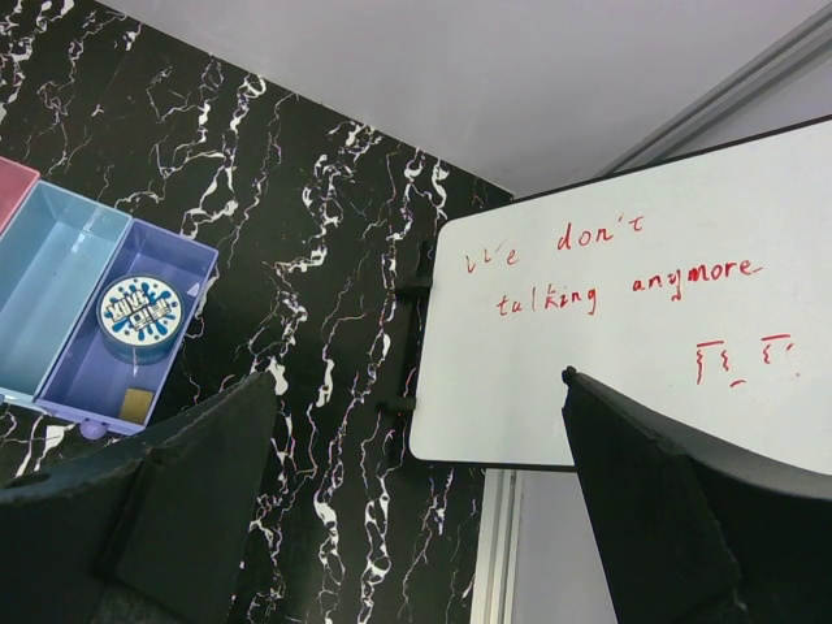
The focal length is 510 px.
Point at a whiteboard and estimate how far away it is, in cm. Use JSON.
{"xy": [718, 341], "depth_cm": 39.9}
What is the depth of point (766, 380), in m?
0.369
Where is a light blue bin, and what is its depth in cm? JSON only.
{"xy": [59, 243], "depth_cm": 46.4}
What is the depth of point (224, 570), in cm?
11.1
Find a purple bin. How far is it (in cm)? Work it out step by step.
Pixel: (87, 386)
Endpoints: (81, 430), (183, 238)
Apparent span = √((183 − 81)² + (430 − 238)²) = 217 px
Physical span ≈ 17.8 cm
Distance = focal length × physical span / apparent span = 510 × 17.8 / 217 = 41.8 cm
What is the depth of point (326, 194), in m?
0.607
